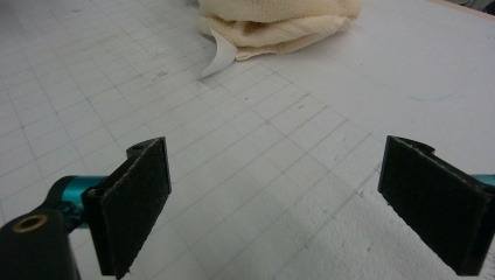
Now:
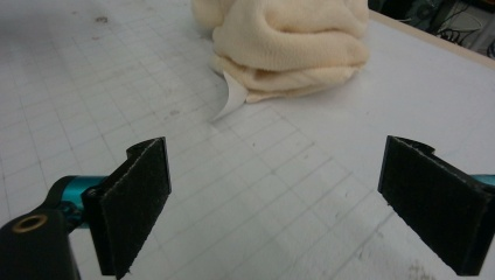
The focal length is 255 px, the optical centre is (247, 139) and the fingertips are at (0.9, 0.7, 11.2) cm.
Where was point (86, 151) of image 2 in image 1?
[72, 114]
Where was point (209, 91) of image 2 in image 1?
[197, 53]
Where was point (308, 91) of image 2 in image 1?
[300, 46]
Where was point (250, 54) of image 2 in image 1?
[237, 4]
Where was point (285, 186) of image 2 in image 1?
[281, 133]
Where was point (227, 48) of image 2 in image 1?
[213, 5]
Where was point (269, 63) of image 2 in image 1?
[257, 12]
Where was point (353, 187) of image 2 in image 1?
[350, 130]
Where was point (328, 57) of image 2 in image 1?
[318, 5]
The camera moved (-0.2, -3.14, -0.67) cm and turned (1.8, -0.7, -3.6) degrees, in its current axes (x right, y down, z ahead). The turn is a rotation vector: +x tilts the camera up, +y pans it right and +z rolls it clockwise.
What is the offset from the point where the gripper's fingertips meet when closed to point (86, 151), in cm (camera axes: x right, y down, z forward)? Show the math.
In image 1: (72, 114)
Lens distortion: small
With the camera's turn undone = (72, 114) rotated by (-1.8, 0.7, 3.6) degrees = (79, 112)
Shift in y = 112 - 151 = -39 px
Pixels from centre = 112 - 139 = -27 px
Depth = (focal length × move down - pixels from centre × move ahead) / shift = (255 × (-3.14) - (-27) × (-0.67)) / (-39) = (-800.7 - 18.09) / (-39) = -818.79 / (-39) = 21.0 cm
Right of the camera = (x - centre x) × depth / focal length = (86 - 247) × 21.0 / 255 = -13.3 cm
Down from the camera = (y - centre y) × depth / focal length = (151 - 139) × 21.0 / 255 = 1.0 cm
From the fingertips = (right, down, depth) - fingertips = (-13.3, 1.0, 21.0) - (0.9, 0.7, 11.2) = (-14.2, 0.3, 9.8) cm
Between the fingers? no
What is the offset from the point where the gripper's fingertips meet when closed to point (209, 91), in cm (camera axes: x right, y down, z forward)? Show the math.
In image 1: (197, 53)
Lens distortion: small
With the camera's turn undone = (197, 53) rotated by (-1.8, 0.7, 3.6) degrees = (206, 59)
Shift in y = 59 - 91 = -32 px
Pixels from centre = 59 - 139 = -80 px
Depth = (focal length × move down - pixels from centre × move ahead) / shift = (255 × (-3.14) - (-80) × (-0.67)) / (-32) = (-800.7 - 53.6) / (-32) = -854.3 / (-32) = 26.7 cm
Right of the camera = (x - centre x) × depth / focal length = (209 - 247) × 26.7 / 255 = -4.0 cm
Down from the camera = (y - centre y) × depth / focal length = (91 - 139) × 26.7 / 255 = -5.0 cm
From the fingertips = (right, down, depth) - fingertips = (-4.0, -5.0, 26.7) - (0.9, 0.7, 11.2) = (-4.9, -5.7, 15.5) cm
Between the fingers? no
